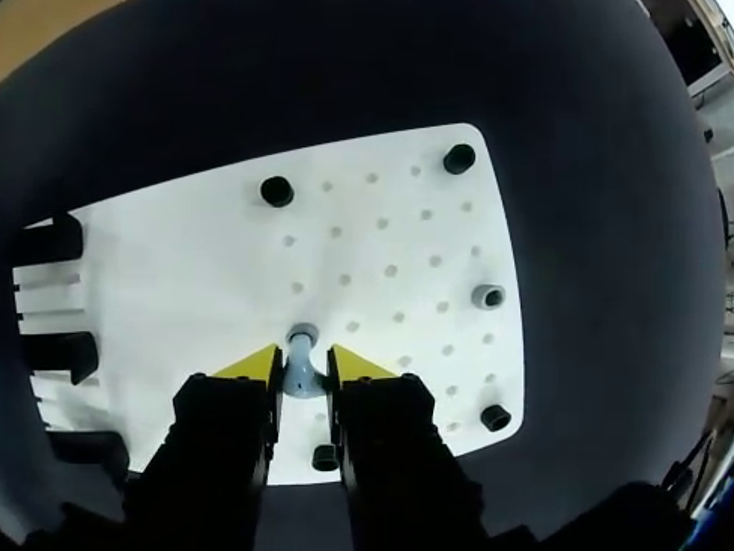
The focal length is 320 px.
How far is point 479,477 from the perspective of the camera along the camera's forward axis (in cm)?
14.7

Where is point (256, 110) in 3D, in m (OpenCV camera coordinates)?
(-0.052, -0.080, 0.134)

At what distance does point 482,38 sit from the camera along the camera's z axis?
0.144 metres

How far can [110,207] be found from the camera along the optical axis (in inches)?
4.84

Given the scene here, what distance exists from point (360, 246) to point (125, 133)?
146 millimetres

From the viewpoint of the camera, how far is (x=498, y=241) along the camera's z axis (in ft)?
0.461

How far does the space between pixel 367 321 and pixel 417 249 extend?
0.037m

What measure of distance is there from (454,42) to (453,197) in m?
0.097

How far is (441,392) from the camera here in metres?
0.139

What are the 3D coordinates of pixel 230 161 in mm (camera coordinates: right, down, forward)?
(-63, -53, 133)

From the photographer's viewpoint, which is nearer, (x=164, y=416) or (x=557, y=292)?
(x=164, y=416)

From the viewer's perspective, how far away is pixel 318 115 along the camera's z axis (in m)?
0.136

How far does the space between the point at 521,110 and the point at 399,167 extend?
86 millimetres

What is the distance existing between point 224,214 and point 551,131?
181 millimetres

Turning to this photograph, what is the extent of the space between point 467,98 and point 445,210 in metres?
0.065

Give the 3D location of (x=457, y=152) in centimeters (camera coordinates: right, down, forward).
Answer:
(4.1, -5.1, 12.6)

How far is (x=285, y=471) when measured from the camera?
0.133 metres

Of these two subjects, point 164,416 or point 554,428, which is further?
point 554,428

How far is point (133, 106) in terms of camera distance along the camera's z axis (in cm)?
12.7

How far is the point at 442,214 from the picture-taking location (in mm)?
137
